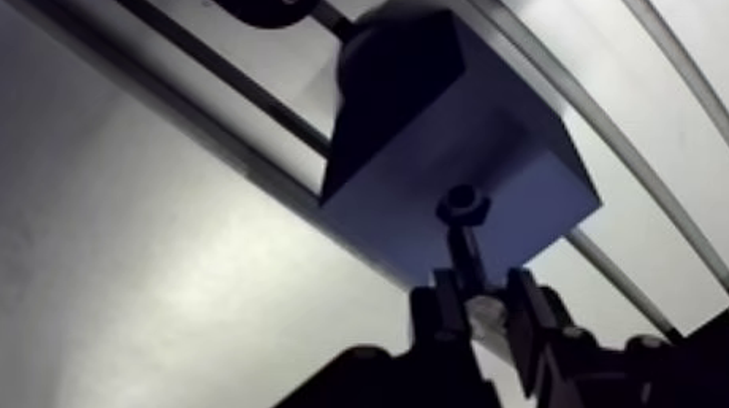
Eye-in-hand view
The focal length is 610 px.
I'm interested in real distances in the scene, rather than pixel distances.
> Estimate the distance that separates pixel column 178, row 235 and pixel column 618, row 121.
Just about 22.6 cm.
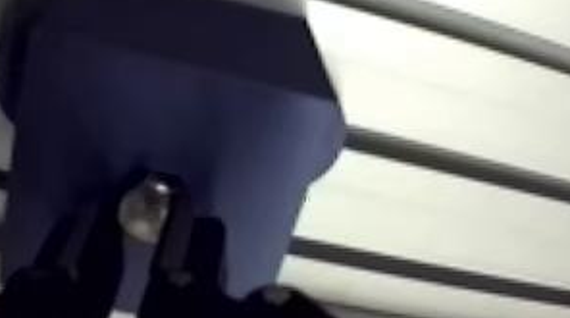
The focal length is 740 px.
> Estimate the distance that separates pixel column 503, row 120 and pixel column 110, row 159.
Just about 14.7 cm.
